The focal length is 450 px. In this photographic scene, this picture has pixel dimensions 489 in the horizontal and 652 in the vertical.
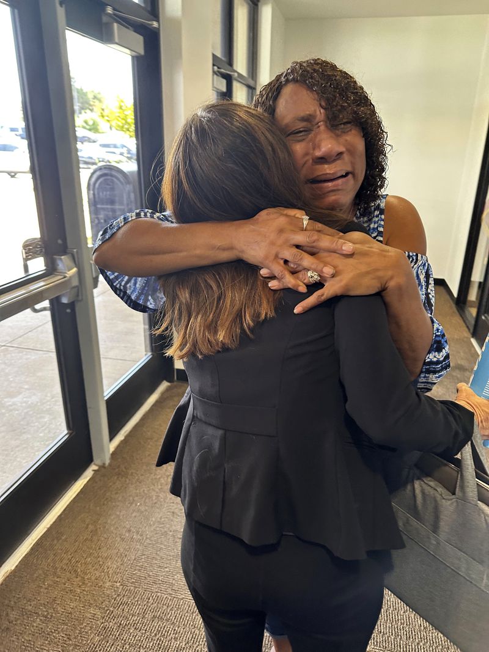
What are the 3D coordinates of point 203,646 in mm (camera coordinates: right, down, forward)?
(-128, 993, 1401)

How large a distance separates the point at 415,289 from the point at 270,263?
23cm

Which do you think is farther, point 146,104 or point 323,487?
point 146,104

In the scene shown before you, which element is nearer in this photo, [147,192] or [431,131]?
[147,192]

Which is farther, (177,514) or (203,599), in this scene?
(177,514)

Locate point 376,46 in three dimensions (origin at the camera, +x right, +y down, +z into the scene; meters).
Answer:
(1.49, -3.16, 5.10)

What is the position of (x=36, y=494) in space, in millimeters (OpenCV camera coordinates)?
(-832, 674, 1815)

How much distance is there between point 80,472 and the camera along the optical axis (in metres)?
2.11

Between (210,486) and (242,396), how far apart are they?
0.58ft

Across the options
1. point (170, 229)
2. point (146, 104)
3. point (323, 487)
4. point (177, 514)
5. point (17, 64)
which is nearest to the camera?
point (323, 487)

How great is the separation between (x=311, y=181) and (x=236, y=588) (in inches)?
29.8

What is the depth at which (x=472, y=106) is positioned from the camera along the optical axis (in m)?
5.10

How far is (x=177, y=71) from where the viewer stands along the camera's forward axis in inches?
91.9

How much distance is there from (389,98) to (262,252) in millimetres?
5493

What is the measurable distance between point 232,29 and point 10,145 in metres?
2.83

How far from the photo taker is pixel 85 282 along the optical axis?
1.91 metres

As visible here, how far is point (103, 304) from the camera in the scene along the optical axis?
2533mm

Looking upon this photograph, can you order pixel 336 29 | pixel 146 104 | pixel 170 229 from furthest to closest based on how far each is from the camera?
1. pixel 336 29
2. pixel 146 104
3. pixel 170 229

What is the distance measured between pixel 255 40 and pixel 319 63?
4156mm

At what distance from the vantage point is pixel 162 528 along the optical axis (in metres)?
1.85

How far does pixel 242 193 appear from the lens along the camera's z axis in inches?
27.0

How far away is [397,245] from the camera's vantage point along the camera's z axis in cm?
94

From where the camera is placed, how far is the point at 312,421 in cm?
66
